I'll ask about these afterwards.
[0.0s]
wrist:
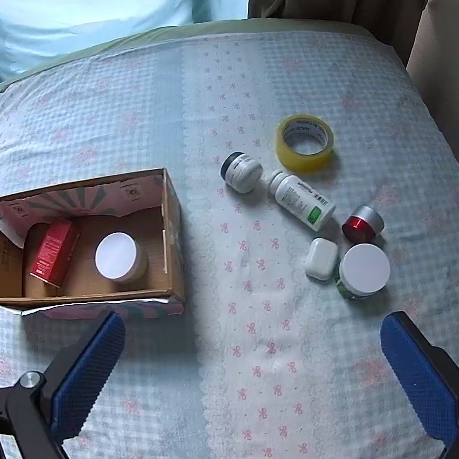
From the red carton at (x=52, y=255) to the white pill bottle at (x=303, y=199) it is 393 mm.
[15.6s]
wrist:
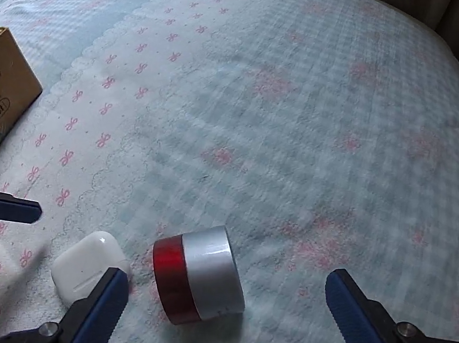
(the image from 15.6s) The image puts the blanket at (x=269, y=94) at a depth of 238 mm.
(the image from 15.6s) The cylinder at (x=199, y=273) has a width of 41 mm.
